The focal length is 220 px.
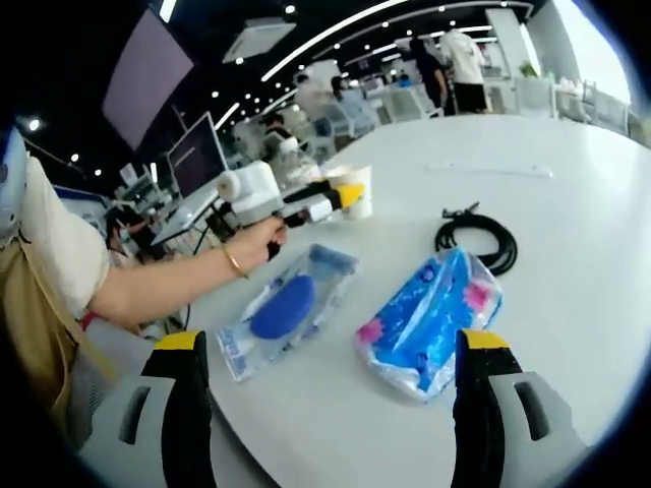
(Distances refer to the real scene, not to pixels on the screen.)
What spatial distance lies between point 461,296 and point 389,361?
0.09 meters

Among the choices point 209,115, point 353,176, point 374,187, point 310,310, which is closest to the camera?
point 310,310

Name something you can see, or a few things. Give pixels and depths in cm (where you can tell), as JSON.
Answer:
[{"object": "table", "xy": [570, 203]}, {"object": "blue tissue pack", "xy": [427, 320], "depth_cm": 16.2}, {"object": "coiled black cable", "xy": [476, 239]}, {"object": "paper cup", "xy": [364, 202], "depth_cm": 32.9}, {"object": "blue sponge", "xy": [285, 310], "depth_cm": 26.1}]

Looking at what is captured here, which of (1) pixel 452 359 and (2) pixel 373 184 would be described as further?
(2) pixel 373 184

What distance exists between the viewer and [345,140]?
2.72 m

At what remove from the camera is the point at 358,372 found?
0.568ft

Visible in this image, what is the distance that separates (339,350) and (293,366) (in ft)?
0.18

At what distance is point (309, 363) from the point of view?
0.20 meters

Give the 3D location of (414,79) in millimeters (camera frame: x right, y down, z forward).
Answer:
(973, -1846, 1839)

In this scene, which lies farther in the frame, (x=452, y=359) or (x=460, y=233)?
(x=460, y=233)

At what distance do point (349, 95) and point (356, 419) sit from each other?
116.66 inches

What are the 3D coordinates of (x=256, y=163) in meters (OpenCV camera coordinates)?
(-0.091, -0.096, 0.247)

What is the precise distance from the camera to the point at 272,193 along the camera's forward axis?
0.25 metres

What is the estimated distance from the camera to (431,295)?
0.540 feet

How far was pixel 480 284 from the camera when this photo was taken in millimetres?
171

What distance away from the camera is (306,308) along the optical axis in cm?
24.9

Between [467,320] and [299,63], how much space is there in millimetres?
5529

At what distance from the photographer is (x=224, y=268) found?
249 mm
